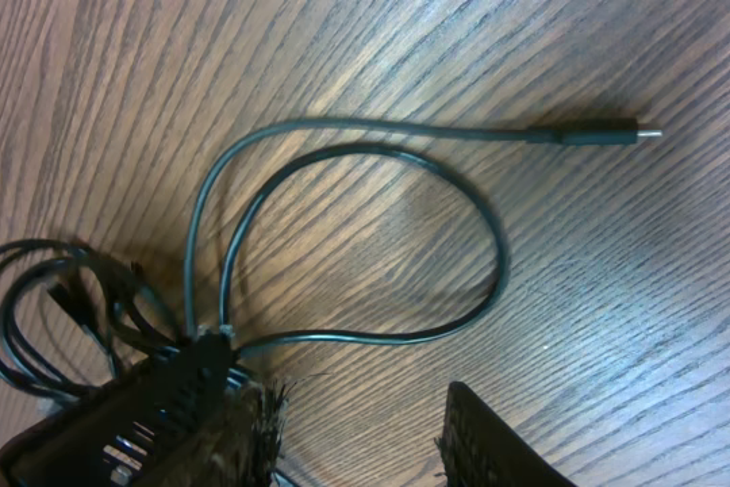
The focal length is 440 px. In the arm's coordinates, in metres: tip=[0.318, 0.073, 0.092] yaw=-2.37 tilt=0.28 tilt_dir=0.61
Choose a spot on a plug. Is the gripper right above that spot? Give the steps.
Plug: at (602, 133)
Going straight down, the gripper lands at: (433, 239)
Gap right in the image ≈ 0.055 m
Gap up in the image ≈ 0.047 m
Image right, in the arm's axes = (cos(yaw), sin(yaw)) = (cos(-2.37), sin(-2.37)) = (-0.717, -0.697)
Image up, in the arm's axes = (-sin(yaw), cos(yaw)) = (0.697, -0.717)
Move = gap right · image right + gap up · image up = 0.055 · (-0.717, -0.697) + 0.047 · (0.697, -0.717) = (-0.007, -0.072) m
Goal = tip + move = (0.318, 0.073) + (-0.007, -0.072) = (0.311, 0.001) m
Distance to move = √((-0.007)² + (-0.072)²) = 0.072 m
Lined up (within 0.02 m)? 0.072 ≥ 0.02, so no
